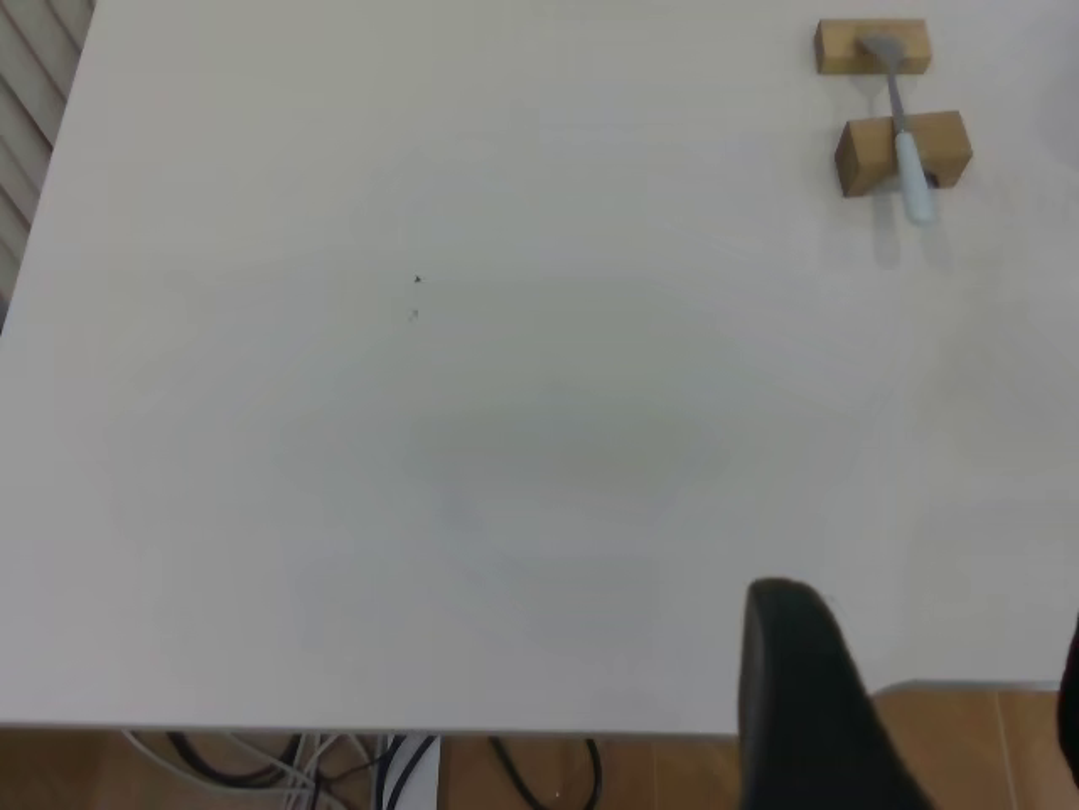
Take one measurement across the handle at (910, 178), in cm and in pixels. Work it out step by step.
Physical size: about 5.2 cm
Endpoints: (897, 134), (925, 223)
Size in the image = sqrt((925 - 897)^2 + (223 - 134)^2) = 93 px
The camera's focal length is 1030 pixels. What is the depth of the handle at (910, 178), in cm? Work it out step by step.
Depth = focal length * physical size / size in the image = 1030 * 5.2 / 93 = 57.6 cm
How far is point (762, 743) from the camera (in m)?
0.09
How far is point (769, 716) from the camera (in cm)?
9.4
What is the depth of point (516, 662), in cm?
46.9
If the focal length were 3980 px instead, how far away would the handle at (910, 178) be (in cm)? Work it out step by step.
Depth = focal length * physical size / size in the image = 3980 * 5.2 / 93 = 222.5 cm
